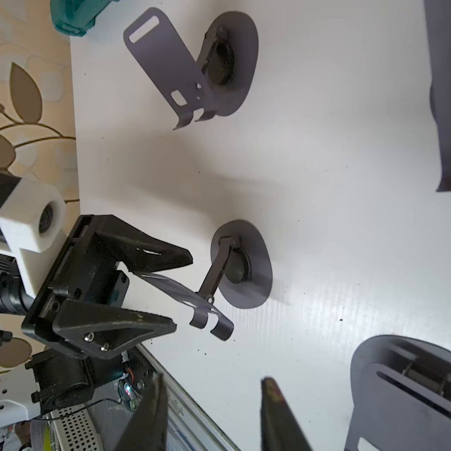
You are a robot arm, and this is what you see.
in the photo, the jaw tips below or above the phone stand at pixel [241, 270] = below
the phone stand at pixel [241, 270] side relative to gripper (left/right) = right
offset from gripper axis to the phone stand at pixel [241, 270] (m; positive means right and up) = 0.027, -0.066
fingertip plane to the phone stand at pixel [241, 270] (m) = 0.171
